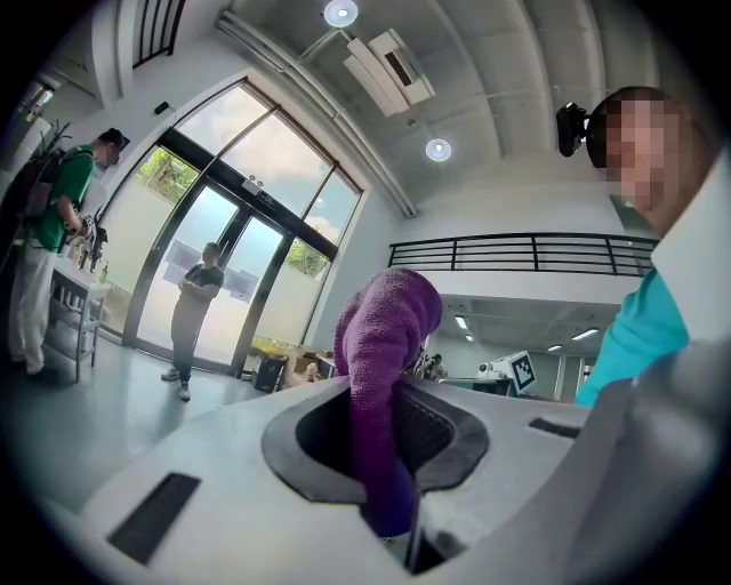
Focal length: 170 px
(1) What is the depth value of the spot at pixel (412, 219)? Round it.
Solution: 4.1 meters
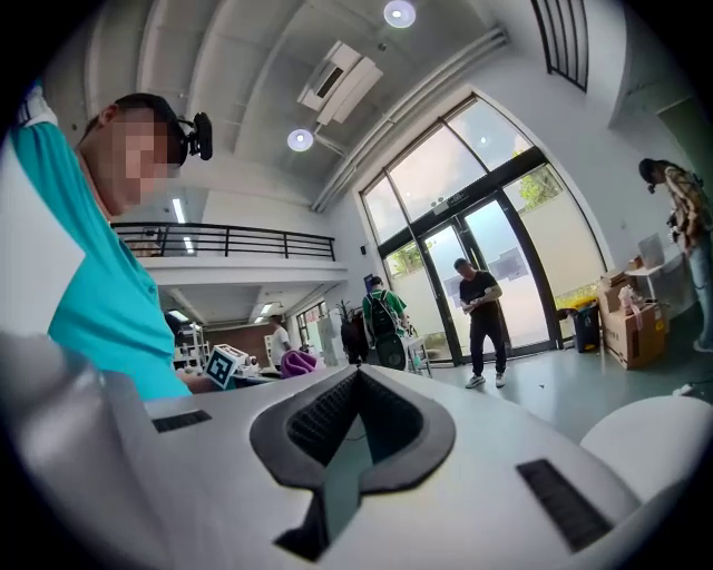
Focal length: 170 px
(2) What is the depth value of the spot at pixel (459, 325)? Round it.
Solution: 2.5 meters
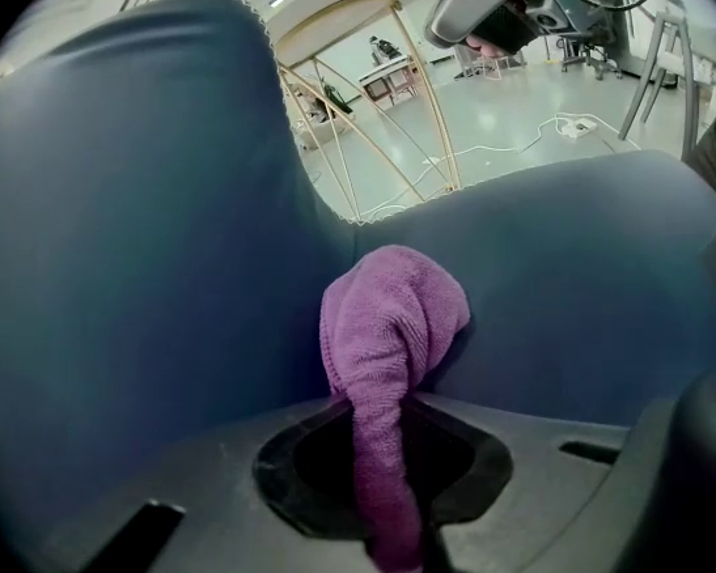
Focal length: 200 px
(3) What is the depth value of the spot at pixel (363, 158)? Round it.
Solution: 1.3 meters
